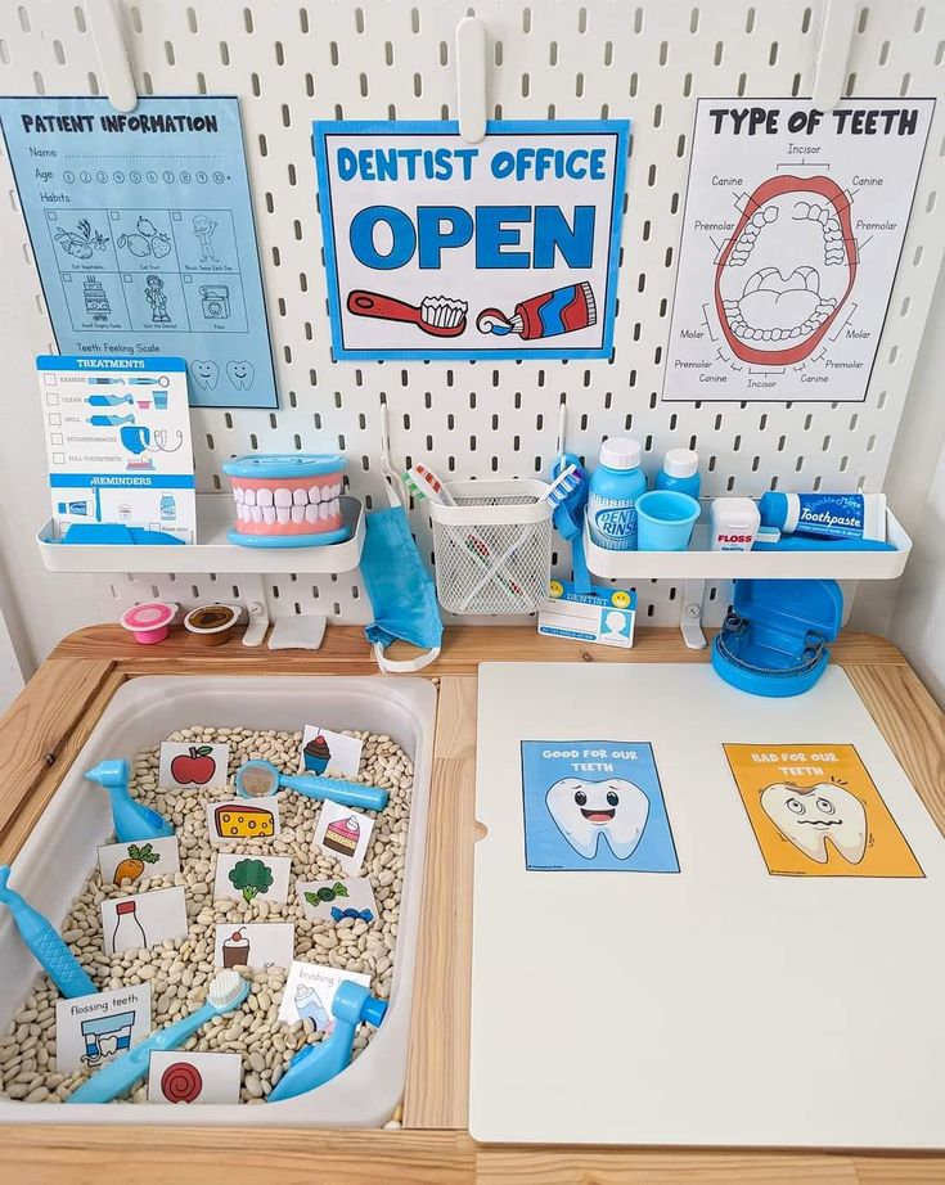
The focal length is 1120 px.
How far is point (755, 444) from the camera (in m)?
0.922
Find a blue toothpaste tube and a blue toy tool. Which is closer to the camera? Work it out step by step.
Blue toothpaste tube: at (826, 514), depth: about 90.2 cm
Blue toy tool: at (161, 1040), depth: about 74.4 cm
Compare the depths: 74.4 < 90.2
Closer to the camera: blue toy tool
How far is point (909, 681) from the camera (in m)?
0.937
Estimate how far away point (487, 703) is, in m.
0.915
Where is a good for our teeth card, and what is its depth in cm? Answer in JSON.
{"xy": [594, 807], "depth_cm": 82.0}
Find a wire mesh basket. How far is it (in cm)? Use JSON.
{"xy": [493, 548], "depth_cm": 93.0}
